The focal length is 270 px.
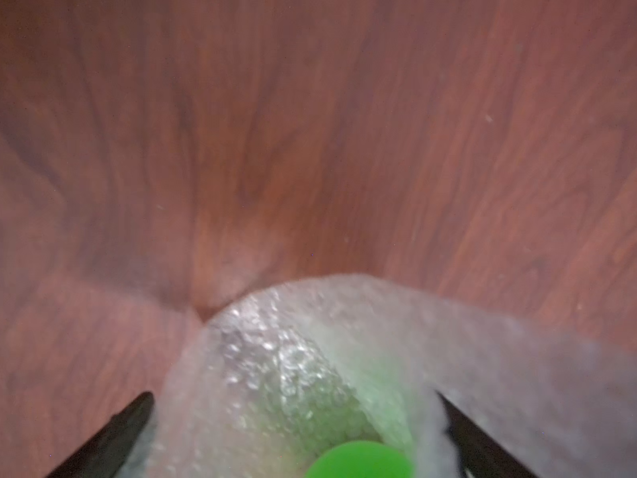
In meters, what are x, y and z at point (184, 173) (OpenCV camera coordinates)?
(-0.049, -0.022, 0.093)

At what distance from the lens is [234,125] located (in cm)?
9.2

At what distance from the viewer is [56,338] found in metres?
0.104

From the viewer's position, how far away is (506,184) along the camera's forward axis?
0.123 metres

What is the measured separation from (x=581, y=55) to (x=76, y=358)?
0.235m

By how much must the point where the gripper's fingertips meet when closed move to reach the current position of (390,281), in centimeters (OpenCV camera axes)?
(4.3, -3.3, 3.5)

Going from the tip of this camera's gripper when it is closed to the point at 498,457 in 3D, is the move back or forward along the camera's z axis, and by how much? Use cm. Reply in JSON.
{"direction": "back", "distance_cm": 2.5}

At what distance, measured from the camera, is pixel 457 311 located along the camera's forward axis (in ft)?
0.471

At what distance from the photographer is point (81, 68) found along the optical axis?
3.00 inches

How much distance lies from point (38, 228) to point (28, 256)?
0.012m

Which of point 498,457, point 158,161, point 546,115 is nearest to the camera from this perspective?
point 498,457

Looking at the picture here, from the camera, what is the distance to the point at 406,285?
0.431 ft

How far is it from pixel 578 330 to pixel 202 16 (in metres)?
0.232

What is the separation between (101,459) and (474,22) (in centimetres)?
16.3

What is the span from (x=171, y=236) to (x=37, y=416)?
0.379ft

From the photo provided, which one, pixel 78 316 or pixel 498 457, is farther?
pixel 78 316

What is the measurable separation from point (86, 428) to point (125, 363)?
0.154 ft

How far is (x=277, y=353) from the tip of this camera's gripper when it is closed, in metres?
0.037

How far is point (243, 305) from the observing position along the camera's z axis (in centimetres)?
11.7

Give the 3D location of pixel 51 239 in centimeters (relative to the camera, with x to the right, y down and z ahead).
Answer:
(-10.0, 0.0, 9.0)

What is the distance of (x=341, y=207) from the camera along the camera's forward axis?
0.111 m

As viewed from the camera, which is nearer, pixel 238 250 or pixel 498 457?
pixel 498 457

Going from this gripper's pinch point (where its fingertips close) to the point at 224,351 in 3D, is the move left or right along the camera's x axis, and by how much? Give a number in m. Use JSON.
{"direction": "left", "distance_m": 0.035}

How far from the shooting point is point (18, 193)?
3.28 inches

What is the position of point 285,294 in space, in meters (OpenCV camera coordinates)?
(-0.015, 0.023, 0.119)

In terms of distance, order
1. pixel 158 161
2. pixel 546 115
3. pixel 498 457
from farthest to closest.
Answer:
pixel 546 115 → pixel 158 161 → pixel 498 457
